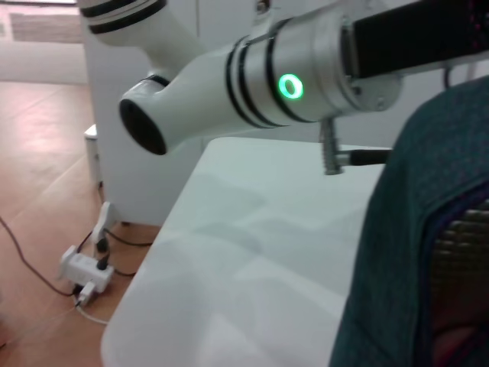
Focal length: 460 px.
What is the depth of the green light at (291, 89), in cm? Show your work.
Real size ≈ 1.5 cm
Endpoints: (291, 74), (291, 99)
Apparent size = 99 − 74 = 25 px
Depth = focal length × real size / apparent size = 460 × 1.5 / 25 = 27.6 cm
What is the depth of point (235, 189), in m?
0.50
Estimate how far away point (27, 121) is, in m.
2.47
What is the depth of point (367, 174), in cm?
52.4
